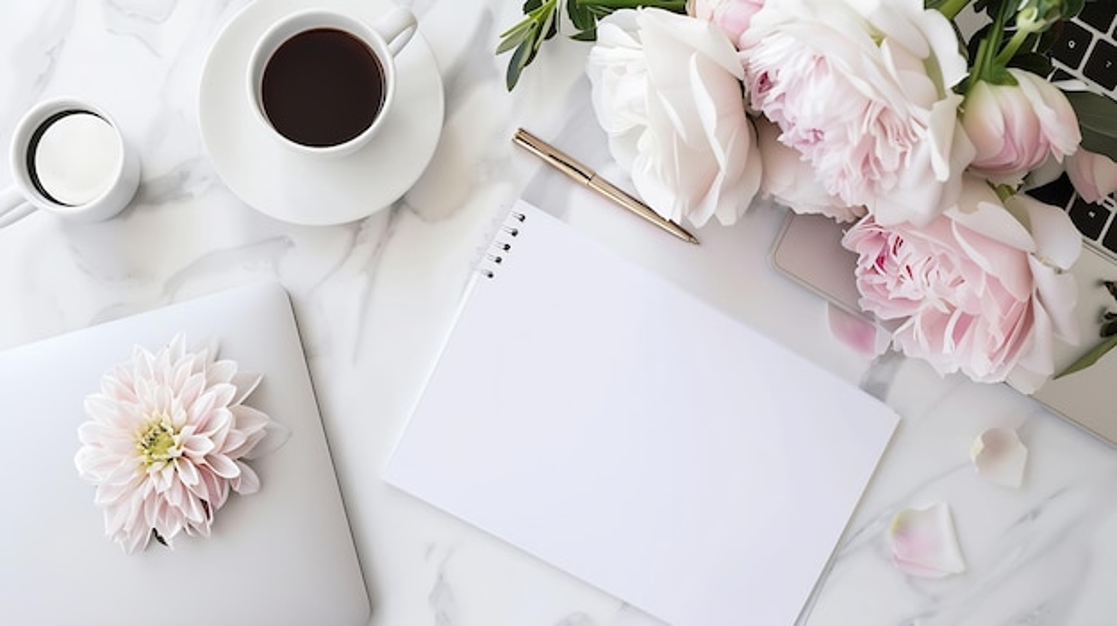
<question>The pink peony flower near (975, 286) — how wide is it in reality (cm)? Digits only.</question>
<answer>13.6</answer>
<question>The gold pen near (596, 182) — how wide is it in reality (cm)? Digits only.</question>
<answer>1.0</answer>
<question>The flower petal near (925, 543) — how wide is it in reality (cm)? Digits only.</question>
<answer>5.0</answer>
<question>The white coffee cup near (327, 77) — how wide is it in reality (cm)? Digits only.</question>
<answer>9.7</answer>
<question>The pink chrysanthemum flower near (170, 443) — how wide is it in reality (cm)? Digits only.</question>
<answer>12.6</answer>
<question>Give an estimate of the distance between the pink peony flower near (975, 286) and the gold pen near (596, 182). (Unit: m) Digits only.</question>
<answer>0.289</answer>
